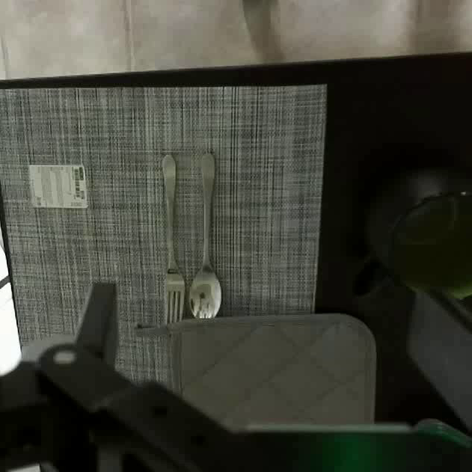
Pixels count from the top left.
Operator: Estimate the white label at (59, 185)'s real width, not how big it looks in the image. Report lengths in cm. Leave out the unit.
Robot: 6.3
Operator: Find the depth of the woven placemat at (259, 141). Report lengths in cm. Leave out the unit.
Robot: 51.1
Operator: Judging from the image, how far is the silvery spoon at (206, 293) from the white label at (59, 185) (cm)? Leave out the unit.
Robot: 18.9
